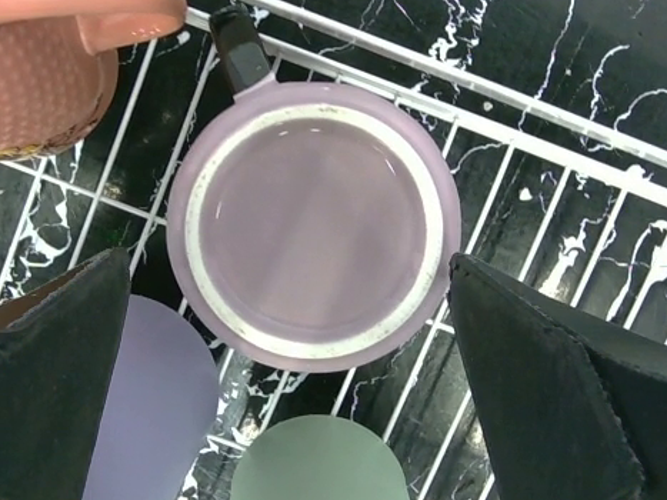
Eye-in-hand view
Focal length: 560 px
[request] If you index the photo as a matrix with rows counted from the top, does the green cup at <319, 475> sit in a later row than the mauve cup at <316, 205>?
[reply] Yes
[request] If pixel rows were numbered from the bottom of the photo upward, which of the mauve cup at <316, 205> or the green cup at <319, 475> would sit on a higher-numbered row?
[reply] The mauve cup
